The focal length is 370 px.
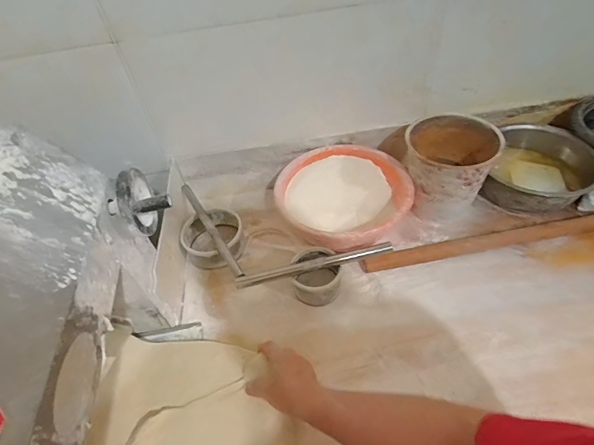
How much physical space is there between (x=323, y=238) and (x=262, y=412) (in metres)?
0.312

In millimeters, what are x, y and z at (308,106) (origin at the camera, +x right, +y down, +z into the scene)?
(26, -251, 798)

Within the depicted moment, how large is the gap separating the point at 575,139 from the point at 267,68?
0.629 metres

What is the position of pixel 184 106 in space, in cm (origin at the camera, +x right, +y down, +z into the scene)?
(-24.6, -25.4, 80.7)

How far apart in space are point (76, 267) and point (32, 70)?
523 millimetres

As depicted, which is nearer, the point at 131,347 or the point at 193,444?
the point at 193,444

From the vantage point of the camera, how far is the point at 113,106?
2.550 feet

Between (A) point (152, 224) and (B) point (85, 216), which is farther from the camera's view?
(A) point (152, 224)

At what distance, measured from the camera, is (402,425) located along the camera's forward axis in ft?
1.241

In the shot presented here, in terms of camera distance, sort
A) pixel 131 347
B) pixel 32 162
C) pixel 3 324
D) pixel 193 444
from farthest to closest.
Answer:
1. pixel 131 347
2. pixel 193 444
3. pixel 32 162
4. pixel 3 324

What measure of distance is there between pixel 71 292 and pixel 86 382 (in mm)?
98

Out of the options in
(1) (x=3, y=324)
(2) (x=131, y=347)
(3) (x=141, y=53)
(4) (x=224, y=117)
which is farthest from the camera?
(4) (x=224, y=117)

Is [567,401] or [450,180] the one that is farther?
[450,180]

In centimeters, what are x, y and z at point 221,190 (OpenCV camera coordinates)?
(-18.3, -7.7, 88.6)

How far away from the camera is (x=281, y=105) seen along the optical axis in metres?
0.810

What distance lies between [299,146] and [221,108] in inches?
7.63

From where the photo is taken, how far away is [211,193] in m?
0.884

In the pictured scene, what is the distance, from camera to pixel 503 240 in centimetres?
71.4

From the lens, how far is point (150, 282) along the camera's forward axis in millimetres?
611

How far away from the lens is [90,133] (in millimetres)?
798

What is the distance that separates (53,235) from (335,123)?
1.940 feet

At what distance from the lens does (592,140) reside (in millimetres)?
682

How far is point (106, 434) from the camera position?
0.544 m
